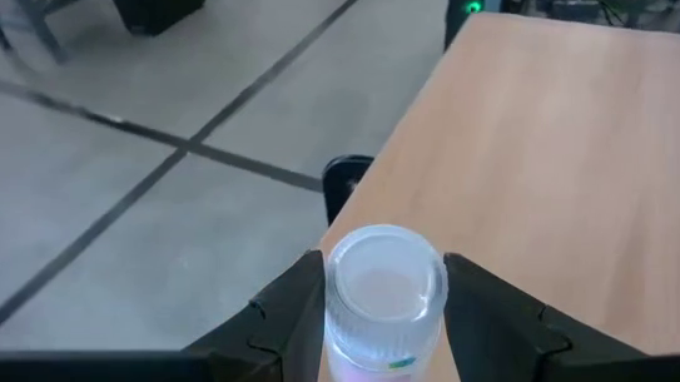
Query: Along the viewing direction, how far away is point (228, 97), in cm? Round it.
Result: Approx. 224 centimetres.
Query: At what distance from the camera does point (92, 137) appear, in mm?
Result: Approx. 2098 millimetres.
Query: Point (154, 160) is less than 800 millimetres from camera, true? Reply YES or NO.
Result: NO.
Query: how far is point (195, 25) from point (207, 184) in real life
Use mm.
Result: Approx. 1750 millimetres.
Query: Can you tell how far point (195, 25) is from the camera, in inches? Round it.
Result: Approx. 117 inches.
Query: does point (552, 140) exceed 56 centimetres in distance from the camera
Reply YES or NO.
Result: NO.
